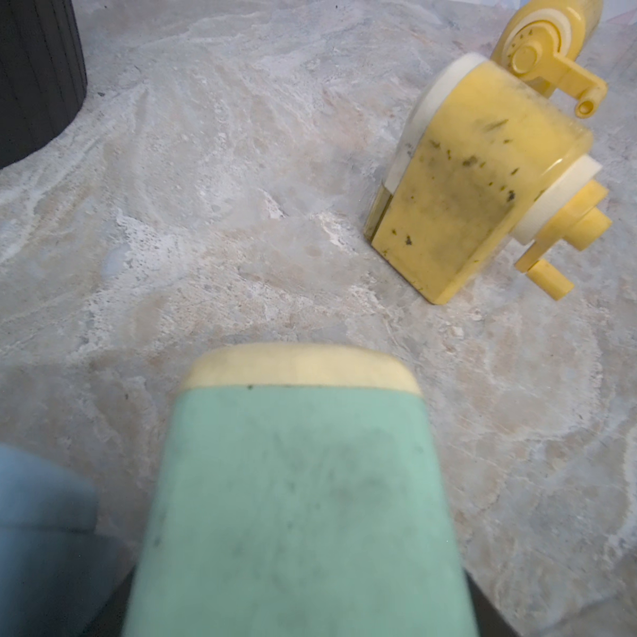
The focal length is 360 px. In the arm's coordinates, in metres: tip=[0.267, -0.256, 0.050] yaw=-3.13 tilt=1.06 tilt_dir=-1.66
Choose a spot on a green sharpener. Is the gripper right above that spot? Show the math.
Green sharpener: pixel (291, 496)
Spot straight below the gripper: (296, 525)
Gap right in the picture ≈ -0.008 m
Gap up in the picture ≈ -0.001 m
Picture right, in the arm's axes = (cos(yaw), sin(yaw)) = (cos(-3.13), sin(-3.13)) = (-1.000, -0.012)
Picture up, in the arm's axes = (-sin(yaw), cos(yaw)) = (0.012, -1.000)
Move = gap right × picture right + gap up × picture up = -0.008 × (-1.000, -0.012) + (-0.001) × (0.012, -1.000) = (0.008, 0.001) m
Target = tip + move = (0.267, -0.256) + (0.008, 0.001) = (0.275, -0.255) m
Length of the move = √(0.008² + 0.001²) = 0.008 m
Lined up (within 0.02 m)? 0.008 < 0.02, so yes
